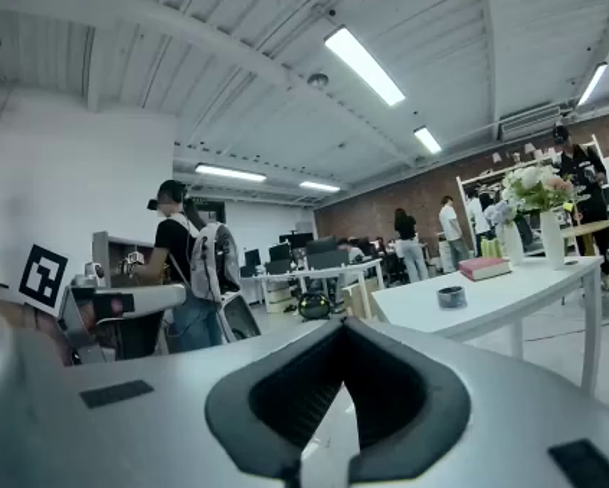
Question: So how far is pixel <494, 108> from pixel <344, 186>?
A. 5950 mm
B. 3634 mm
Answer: B

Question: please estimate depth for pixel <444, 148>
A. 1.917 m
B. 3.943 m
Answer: B

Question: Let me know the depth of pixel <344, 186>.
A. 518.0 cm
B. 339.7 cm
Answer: A

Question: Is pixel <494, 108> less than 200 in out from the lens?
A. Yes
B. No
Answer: A

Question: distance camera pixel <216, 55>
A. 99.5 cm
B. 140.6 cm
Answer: B

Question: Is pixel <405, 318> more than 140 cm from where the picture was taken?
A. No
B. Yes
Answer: A

